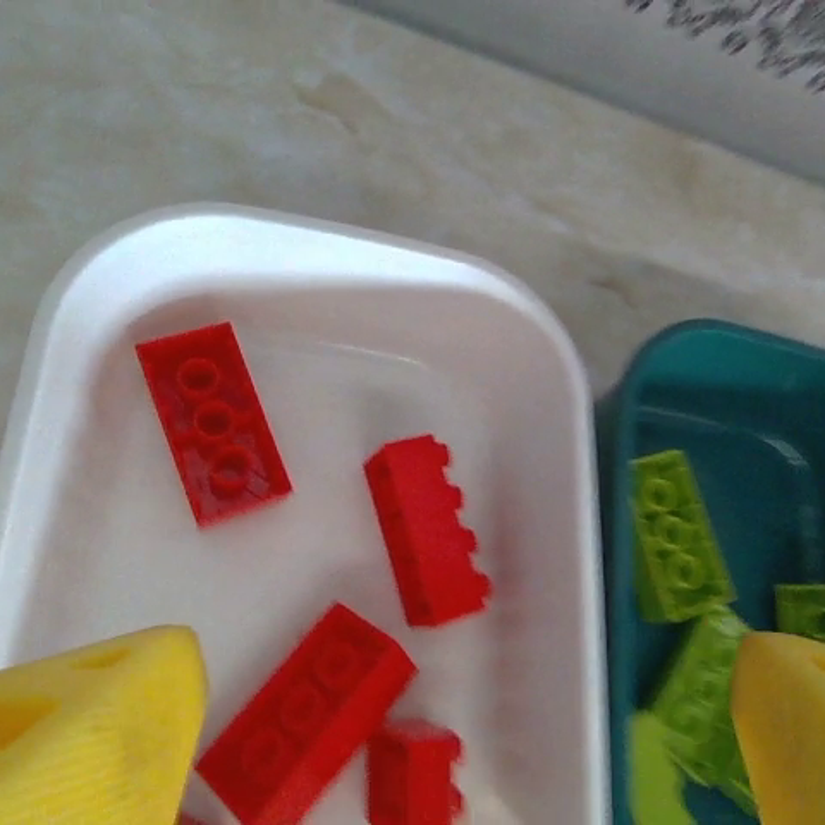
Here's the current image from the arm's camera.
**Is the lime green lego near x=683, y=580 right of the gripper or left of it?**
right

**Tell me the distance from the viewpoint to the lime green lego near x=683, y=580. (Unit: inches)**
10.8

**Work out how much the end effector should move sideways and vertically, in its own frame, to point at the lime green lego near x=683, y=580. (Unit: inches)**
3.4 right, then 4.2 down

